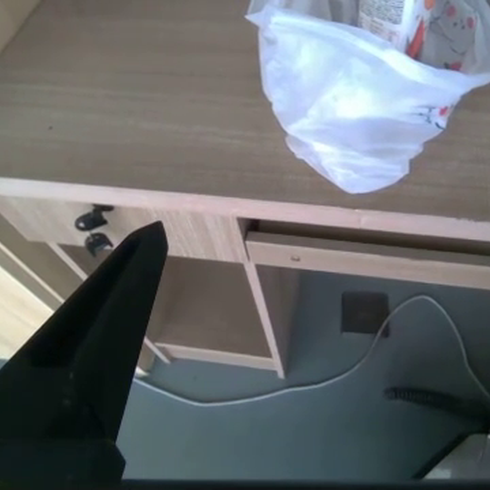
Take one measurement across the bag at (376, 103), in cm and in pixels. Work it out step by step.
True span: about 11.9 cm
Edges: (376, 36), (376, 189)
Span in the image = 189 - 36 = 153 px
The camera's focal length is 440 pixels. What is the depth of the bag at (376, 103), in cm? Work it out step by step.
Distance = focal length * true span / span in the image = 440 * 11.9 / 153 = 34.2 cm
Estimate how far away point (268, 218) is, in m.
0.427
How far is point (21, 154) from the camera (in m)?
0.451
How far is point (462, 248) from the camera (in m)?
0.496
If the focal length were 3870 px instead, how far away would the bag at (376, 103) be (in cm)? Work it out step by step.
Distance = focal length * true span / span in the image = 3870 * 11.9 / 153 = 301.0 cm
